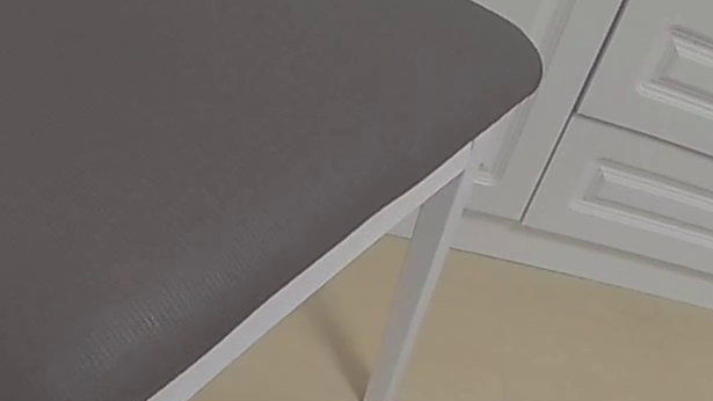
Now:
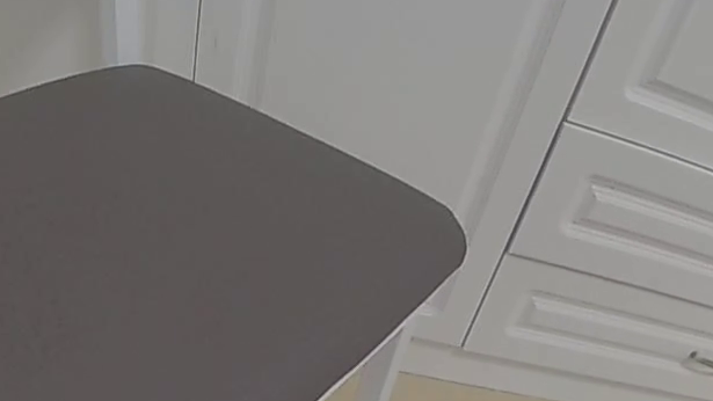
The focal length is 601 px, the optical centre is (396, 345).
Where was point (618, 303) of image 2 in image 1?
[695, 177]
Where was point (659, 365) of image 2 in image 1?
out of view
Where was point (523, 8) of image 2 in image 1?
out of view
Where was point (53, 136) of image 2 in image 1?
out of view
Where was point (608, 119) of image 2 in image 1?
out of view
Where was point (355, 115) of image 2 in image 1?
out of view
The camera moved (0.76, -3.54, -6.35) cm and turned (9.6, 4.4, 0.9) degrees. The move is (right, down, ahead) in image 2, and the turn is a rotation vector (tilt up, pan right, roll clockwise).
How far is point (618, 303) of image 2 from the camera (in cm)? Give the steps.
Match in image 1: (695, 177)
Lens distortion: too large to triangulate
Estimated depth ≈ 80.0 cm
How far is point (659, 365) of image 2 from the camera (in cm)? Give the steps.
Match in image 1: out of view, so can't triangulate
Estimated depth ≈ 88.6 cm
